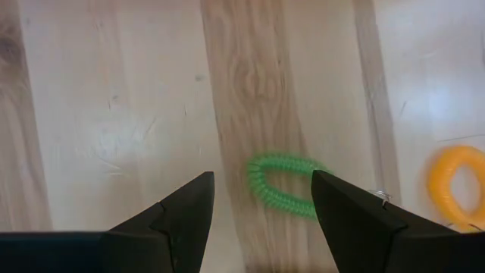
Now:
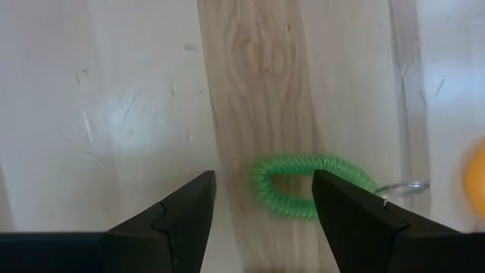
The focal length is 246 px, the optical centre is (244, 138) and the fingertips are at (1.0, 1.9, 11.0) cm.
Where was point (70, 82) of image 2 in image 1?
[102, 106]
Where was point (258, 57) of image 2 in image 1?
[255, 85]
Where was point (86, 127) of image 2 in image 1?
[113, 142]
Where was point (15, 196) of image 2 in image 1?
[53, 196]
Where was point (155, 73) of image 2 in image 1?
[171, 99]
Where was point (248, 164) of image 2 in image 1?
[246, 168]
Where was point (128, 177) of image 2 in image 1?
[146, 182]
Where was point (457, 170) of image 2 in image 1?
[421, 174]
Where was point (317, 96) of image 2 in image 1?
[302, 115]
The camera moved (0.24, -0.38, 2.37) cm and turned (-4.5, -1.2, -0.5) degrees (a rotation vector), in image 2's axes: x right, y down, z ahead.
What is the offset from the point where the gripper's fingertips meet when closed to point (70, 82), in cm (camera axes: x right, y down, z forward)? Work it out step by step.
In image 1: (102, 106)
Lens distortion: small
Without the rotation = (102, 106) rotated by (4.5, 1.2, 0.5) degrees = (107, 85)
Shift in x = 107 - 70 = 37 px
Pixels from centre = 107 - 244 = -137 px
Depth = (focal length * move right - pixels from centre * move ahead) / shift = (246 * 0.24 - (-137) * 2.37) / 37 = (59.04 - (-324.69)) / 37 = 383.73 / 37 = 10.4 cm
Right of the camera = (x - centre x) * depth / focal length = (70 - 244) * 10.4 / 246 = -7.4 cm
Down from the camera = (y - centre y) * depth / focal length = (82 - 138) * 10.4 / 246 = -2.4 cm
Offset = (right, down, depth) - fingertips = (-7.4, -2.4, 10.4) - (1.0, 1.9, 11.0) = (-8.4, -4.3, -0.6) cm
Between the fingers? no
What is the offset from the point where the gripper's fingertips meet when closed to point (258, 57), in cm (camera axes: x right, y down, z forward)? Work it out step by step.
In image 1: (255, 85)
Lens distortion: small
Without the rotation = (255, 85) rotated by (4.5, 1.2, 0.5) degrees = (261, 64)
Shift in y = 64 - 57 = 7 px, too small to triangulate
Depth ≈ 10.9 cm
Right of the camera = (x - centre x) * depth / focal length = (258 - 244) * 10.9 / 246 = 0.6 cm
Down from the camera = (y - centre y) * depth / focal length = (57 - 138) * 10.9 / 246 = -3.6 cm
Offset = (right, down, depth) - fingertips = (0.6, -3.6, 10.9) - (1.0, 1.9, 11.0) = (-0.4, -5.5, -0.1) cm
Between the fingers? no
